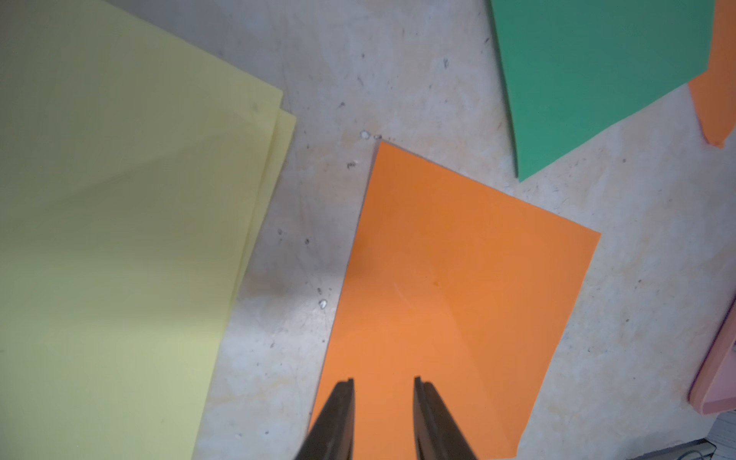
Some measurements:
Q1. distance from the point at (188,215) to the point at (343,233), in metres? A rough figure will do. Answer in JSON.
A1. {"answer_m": 0.06}

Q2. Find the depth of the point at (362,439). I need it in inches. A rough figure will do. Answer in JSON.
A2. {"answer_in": 6}

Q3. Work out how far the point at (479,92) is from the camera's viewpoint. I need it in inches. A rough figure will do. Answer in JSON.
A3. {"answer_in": 5}

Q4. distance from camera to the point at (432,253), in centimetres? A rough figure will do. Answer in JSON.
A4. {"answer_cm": 14}

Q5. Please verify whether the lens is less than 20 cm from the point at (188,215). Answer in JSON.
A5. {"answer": true}

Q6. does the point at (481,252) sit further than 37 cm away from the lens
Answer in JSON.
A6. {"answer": false}

